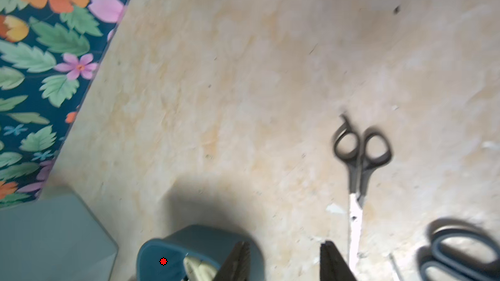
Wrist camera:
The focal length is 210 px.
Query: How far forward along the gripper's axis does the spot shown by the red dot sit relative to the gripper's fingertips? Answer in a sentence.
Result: Ignoring sideways offset, the spot shown by the red dot is ahead of the fingertips along the gripper's axis by 12 centimetres.
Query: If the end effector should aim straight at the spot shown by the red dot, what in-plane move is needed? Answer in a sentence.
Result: To aim the arm at the spot shown by the red dot, jog it 16 centimetres to the left and 18 centimetres down.
